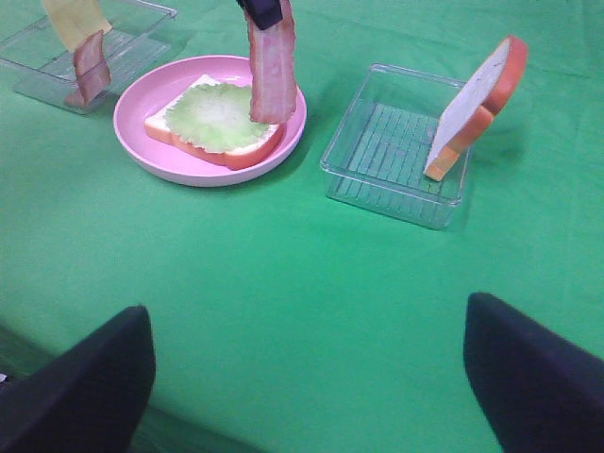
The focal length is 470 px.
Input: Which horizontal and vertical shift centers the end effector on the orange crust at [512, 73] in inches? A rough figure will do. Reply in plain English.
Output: 7 inches right and 1 inch up.
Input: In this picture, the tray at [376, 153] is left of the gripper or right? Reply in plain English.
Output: Right, judging by the image.
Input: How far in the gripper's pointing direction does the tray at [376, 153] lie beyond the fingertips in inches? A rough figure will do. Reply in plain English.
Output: 16 inches or so.
